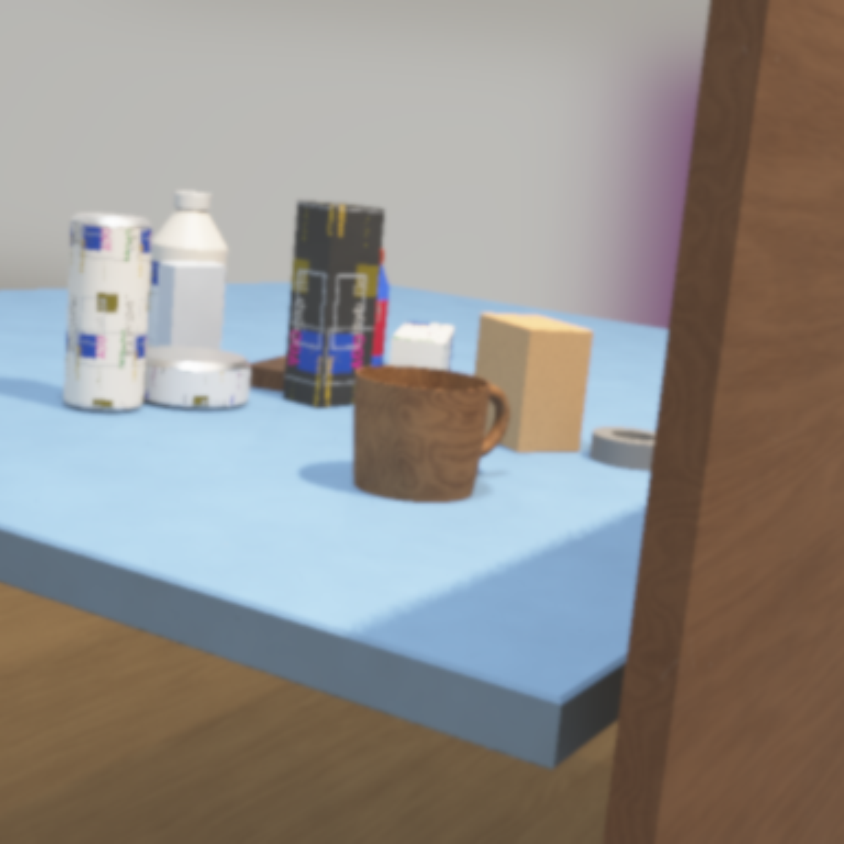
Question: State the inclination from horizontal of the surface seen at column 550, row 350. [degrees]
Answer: 90 deg

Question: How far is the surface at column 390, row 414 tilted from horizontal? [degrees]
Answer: 89 deg

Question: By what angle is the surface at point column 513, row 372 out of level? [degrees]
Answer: 90 deg

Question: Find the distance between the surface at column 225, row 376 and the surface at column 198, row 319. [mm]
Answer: 154 mm

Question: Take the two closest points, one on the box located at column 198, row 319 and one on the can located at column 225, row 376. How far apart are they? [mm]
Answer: 56 mm

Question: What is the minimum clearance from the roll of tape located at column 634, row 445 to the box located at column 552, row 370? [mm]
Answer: 9 mm

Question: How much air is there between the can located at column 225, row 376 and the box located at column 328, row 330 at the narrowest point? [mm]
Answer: 33 mm

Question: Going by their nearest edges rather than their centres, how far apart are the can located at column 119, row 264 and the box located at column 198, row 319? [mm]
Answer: 120 mm

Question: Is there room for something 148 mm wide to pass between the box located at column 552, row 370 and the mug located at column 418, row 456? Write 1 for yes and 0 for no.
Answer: 0

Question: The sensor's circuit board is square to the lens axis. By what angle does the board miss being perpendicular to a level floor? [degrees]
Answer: 11 deg

